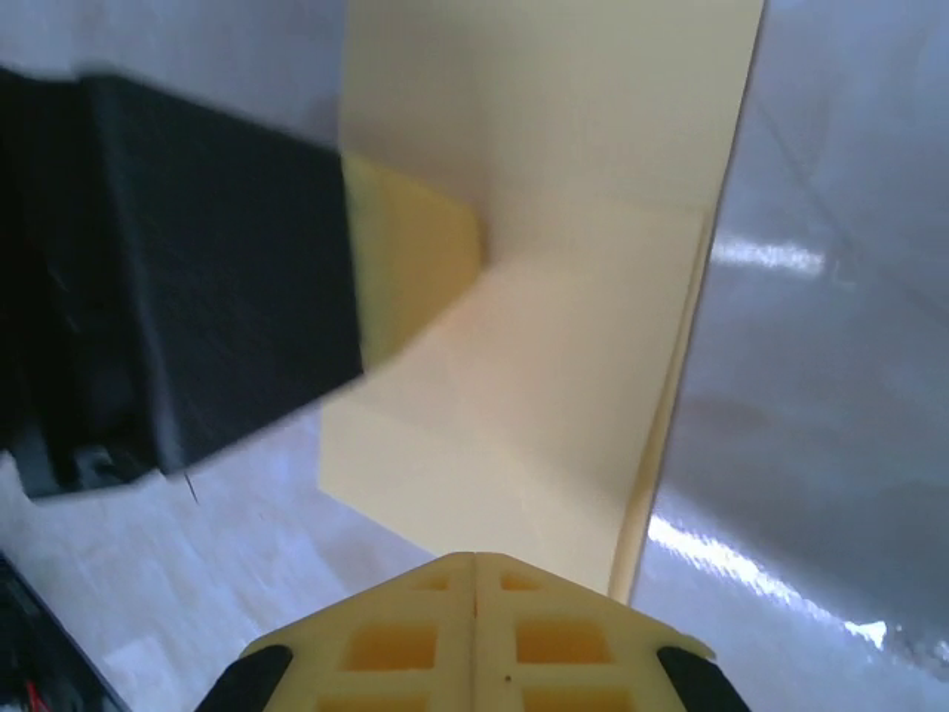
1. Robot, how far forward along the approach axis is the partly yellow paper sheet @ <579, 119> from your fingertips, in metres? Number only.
0.051
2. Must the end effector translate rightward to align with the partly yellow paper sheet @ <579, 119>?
Yes.
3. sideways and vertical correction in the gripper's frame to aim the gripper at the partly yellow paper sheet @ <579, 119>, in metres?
right: 0.019; up: 0.066
